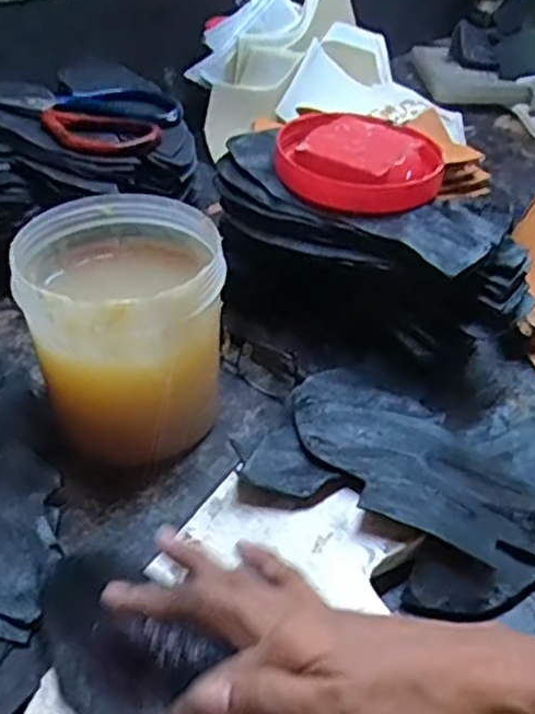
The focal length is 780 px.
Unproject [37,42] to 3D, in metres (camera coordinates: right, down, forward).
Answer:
(-0.215, -0.295, 0.750)

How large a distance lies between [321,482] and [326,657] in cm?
15.6

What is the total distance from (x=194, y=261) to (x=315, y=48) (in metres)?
0.43

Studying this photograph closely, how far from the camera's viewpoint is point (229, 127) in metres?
0.82

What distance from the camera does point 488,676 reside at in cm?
30.1

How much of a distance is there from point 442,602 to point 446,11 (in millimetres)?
967

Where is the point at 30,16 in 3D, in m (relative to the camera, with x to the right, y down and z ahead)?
(-0.219, -0.314, 0.739)

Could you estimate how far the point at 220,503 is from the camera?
44.2cm

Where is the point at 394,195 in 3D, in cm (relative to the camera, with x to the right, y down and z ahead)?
(8.6, -10.9, 52.8)

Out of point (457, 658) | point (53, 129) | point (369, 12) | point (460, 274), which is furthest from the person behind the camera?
point (369, 12)

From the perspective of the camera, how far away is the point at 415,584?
415mm

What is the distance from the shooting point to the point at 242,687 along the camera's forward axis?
285 millimetres

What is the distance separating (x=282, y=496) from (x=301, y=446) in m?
0.04

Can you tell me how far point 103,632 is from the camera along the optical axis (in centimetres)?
37.5

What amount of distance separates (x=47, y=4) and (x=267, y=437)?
0.51m

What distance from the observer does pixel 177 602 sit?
33.3cm

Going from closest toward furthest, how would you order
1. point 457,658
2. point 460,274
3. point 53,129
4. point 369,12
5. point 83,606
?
point 457,658, point 83,606, point 460,274, point 53,129, point 369,12

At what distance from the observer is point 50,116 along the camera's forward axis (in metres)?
0.63

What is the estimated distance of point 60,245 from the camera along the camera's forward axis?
502mm

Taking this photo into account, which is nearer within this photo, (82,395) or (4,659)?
(4,659)

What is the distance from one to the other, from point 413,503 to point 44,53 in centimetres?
57.6

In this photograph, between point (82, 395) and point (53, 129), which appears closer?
point (82, 395)

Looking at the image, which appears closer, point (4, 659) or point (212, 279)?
point (4, 659)
